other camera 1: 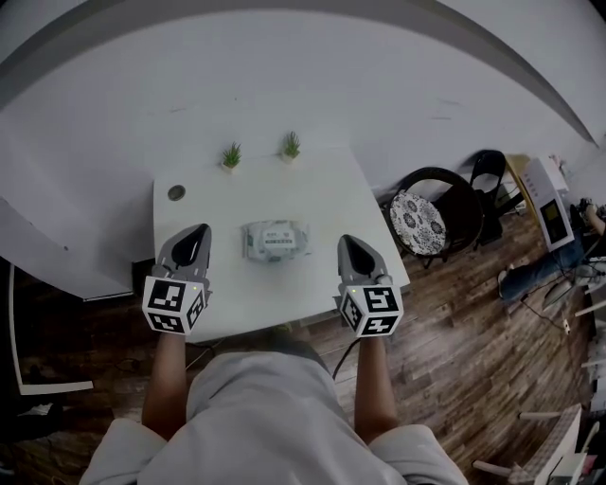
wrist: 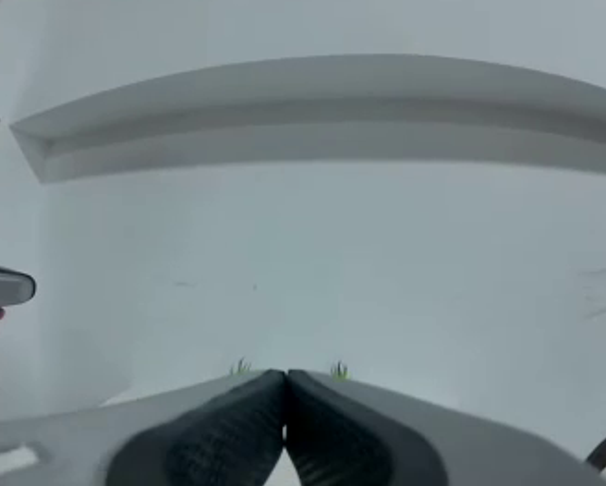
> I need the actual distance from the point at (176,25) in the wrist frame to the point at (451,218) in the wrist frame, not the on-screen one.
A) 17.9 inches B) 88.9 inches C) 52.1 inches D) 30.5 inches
D) 30.5 inches
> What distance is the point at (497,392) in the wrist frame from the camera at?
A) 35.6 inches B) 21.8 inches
B) 21.8 inches
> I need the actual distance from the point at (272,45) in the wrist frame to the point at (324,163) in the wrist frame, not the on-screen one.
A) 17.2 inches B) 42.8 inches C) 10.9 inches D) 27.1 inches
C) 10.9 inches
